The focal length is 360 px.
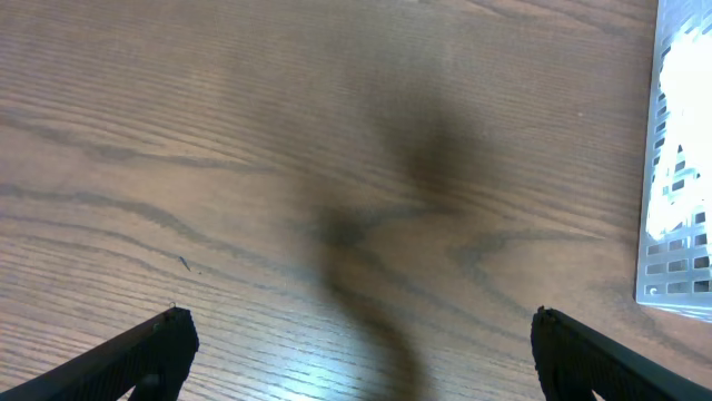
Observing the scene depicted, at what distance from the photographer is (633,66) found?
29.7cm

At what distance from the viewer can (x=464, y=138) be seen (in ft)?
0.933

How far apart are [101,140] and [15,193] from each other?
2.99 inches

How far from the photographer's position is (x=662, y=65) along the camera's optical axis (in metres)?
0.281

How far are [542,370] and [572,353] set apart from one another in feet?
0.054

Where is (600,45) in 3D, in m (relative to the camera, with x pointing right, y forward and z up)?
(0.205, 0.303, 0.133)

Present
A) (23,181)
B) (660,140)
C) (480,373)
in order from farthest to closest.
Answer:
(23,181), (660,140), (480,373)

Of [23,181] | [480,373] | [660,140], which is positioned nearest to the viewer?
[480,373]

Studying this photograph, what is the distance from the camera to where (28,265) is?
268 mm

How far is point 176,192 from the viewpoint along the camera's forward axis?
0.918 feet

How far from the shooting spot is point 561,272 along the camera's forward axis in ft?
0.837

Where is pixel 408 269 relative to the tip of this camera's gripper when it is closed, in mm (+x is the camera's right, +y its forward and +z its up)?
(37, 164, -15)

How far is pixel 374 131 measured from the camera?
11.34 inches

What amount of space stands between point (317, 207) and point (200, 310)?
111mm

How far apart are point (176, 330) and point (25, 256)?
0.275m

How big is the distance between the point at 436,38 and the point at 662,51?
17.9 centimetres

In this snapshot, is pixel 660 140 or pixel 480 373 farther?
pixel 660 140

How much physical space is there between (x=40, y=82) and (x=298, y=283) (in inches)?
11.30

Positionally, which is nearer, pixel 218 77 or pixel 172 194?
pixel 172 194

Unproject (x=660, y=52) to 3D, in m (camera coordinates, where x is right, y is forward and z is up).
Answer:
(0.244, 0.290, 0.120)

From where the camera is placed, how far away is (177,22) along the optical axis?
1.057 ft

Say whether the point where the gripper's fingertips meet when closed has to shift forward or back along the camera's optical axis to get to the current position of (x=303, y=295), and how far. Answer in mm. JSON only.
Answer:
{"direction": "forward", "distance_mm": 162}

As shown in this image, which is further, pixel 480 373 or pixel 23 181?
pixel 23 181

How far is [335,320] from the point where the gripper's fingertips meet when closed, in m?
0.165

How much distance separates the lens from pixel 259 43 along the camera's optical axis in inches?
12.34

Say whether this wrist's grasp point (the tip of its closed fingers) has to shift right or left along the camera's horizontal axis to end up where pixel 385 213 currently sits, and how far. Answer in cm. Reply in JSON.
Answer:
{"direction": "right", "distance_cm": 2.1}

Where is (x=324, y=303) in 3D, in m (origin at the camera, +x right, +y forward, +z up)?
(-0.024, 0.255, -0.072)
